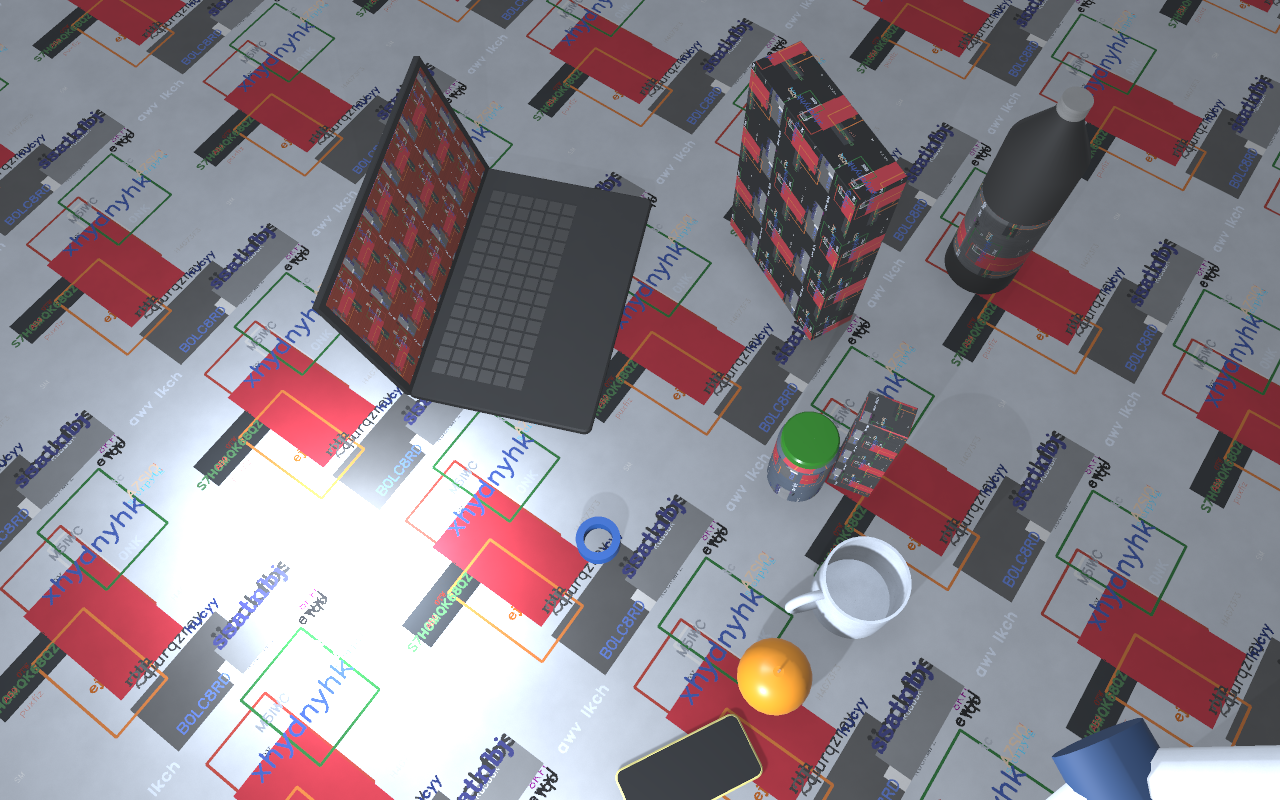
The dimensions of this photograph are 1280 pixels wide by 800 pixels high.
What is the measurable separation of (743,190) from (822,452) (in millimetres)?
347

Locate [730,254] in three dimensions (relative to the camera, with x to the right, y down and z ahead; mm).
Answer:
(114, -184, 1259)

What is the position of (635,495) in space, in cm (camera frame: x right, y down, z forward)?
(-0.5, 10.9, 113.7)

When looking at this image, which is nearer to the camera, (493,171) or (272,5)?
(493,171)

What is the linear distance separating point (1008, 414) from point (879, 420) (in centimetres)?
28.9

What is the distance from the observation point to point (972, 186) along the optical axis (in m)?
1.29

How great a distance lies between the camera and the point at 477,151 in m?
1.27

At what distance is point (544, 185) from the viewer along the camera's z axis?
128.7 cm

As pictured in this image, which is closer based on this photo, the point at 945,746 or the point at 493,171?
the point at 945,746

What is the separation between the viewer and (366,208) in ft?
3.48

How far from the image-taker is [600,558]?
1090 millimetres

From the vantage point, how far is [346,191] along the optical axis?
1301 mm

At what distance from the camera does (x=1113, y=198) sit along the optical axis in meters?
1.29

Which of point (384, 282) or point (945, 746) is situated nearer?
point (945, 746)

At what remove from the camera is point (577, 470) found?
1.15 meters

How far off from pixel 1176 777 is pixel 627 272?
2.601ft

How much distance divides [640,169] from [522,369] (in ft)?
1.07

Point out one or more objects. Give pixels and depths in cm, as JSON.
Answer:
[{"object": "laptop", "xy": [480, 272], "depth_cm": 123.8}]
